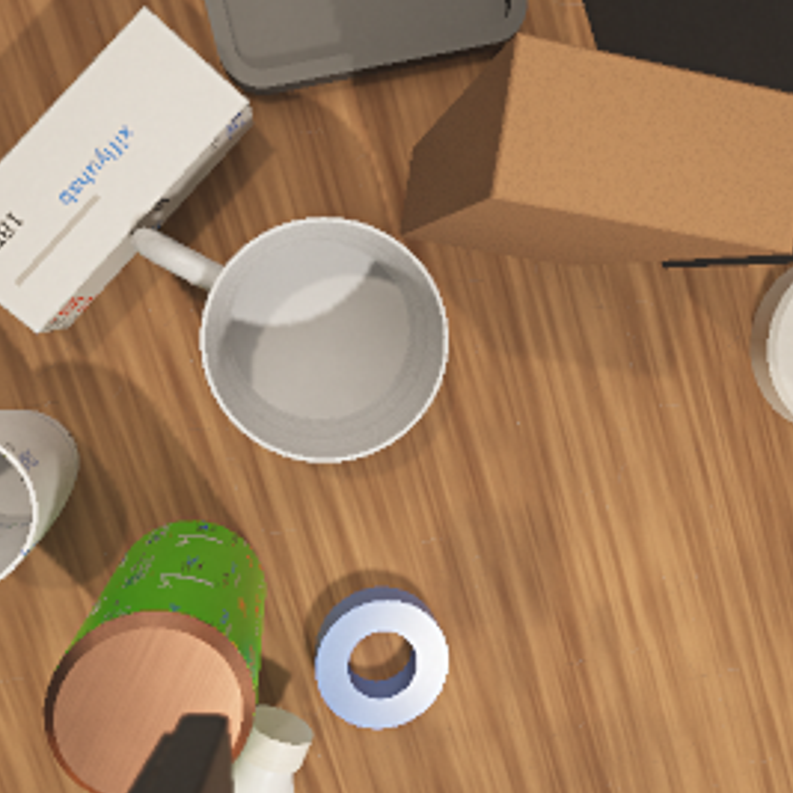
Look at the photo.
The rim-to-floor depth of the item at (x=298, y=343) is 74 millimeters.
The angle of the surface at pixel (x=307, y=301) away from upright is 90°.
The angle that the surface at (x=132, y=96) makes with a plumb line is 90°.
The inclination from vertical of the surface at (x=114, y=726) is 90°.
